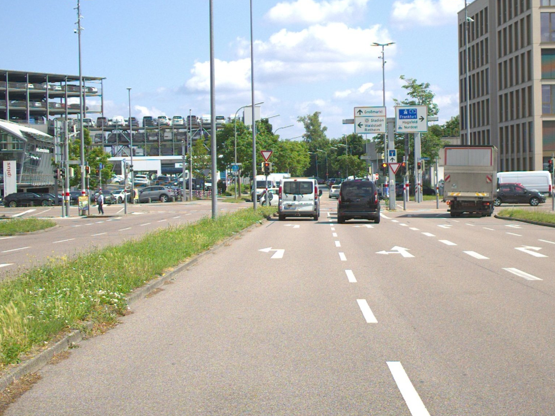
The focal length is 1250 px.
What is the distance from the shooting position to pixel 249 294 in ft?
58.9

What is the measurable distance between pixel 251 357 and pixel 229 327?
2477mm

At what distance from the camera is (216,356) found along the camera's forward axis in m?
11.2

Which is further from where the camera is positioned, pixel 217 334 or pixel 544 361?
pixel 217 334

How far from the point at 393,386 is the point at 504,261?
53.2ft

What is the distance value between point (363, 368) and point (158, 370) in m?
1.73

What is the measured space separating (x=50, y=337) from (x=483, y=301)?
24.0 feet

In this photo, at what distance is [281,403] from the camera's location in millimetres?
8800

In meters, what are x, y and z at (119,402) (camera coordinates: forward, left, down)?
(8.80, 1.11, 1.37)

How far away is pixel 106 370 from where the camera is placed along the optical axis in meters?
10.6

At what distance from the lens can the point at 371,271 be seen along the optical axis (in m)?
22.7

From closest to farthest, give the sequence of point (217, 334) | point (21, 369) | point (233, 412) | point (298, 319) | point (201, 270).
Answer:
point (233, 412) < point (21, 369) < point (217, 334) < point (298, 319) < point (201, 270)

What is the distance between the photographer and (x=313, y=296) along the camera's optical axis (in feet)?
57.4

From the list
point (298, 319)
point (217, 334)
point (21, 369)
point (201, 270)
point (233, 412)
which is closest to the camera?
point (233, 412)

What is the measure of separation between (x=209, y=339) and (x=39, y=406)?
395cm

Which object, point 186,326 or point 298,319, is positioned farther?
point 298,319

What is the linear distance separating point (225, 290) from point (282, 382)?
8.89 m

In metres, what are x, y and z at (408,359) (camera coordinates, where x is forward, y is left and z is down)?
(11.17, -1.18, 1.35)

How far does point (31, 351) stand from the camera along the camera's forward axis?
10.3 m

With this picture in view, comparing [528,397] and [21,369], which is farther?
[21,369]

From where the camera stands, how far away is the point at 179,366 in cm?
1073

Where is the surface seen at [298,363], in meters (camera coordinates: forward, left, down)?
(10.79, -0.18, 1.34)

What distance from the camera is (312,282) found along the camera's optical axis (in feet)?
65.8
